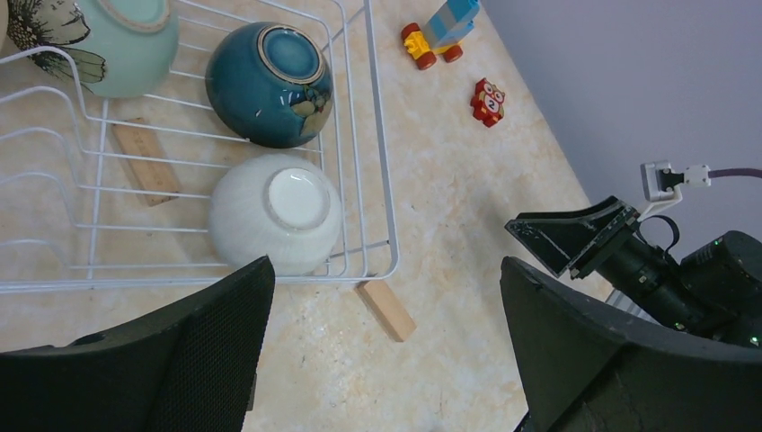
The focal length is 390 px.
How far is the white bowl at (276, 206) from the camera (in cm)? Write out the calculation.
True span ≈ 10.6 cm
Edges: (211, 202), (341, 224)
Apparent span = sqrt((341 - 211)^2 + (224 - 202)^2) = 132 px
Depth = focal length * true span / apparent span = 390 * 10.6 / 132 = 31.3 cm
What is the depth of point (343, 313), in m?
0.403
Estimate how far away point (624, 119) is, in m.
0.671
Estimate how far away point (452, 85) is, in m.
0.597
